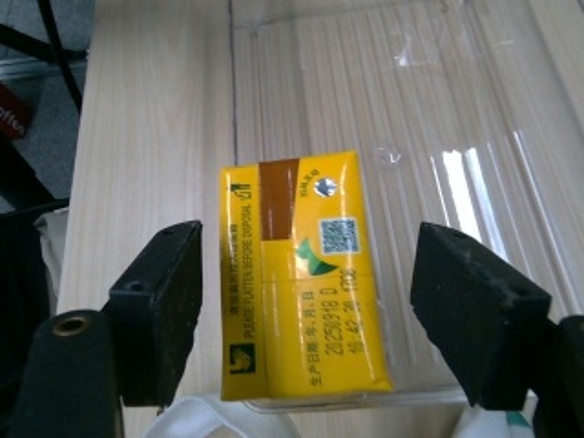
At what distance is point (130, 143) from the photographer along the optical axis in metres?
0.260

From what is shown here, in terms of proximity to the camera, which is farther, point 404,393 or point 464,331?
point 404,393

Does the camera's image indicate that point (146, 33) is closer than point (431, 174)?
No

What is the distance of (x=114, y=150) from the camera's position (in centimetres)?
25.9

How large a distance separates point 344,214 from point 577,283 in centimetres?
16.6

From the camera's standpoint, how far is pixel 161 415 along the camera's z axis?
0.582 ft

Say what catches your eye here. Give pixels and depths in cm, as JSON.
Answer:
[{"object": "yellow drink carton", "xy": [298, 278], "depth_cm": 10.0}]

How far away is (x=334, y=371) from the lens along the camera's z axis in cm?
9.2

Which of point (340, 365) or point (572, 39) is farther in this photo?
point (572, 39)

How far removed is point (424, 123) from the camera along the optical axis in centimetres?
24.8

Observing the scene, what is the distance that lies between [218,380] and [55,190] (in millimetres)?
1003

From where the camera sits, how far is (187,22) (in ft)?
0.978

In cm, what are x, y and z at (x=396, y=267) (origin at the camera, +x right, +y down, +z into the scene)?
(5.6, 2.6, 21.5)

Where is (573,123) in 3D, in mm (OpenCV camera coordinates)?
(164, -56, 240)

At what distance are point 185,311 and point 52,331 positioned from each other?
2.7 centimetres

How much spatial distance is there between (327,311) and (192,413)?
0.114m

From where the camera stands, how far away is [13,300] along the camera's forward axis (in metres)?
0.301

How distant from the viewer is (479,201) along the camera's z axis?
225 mm
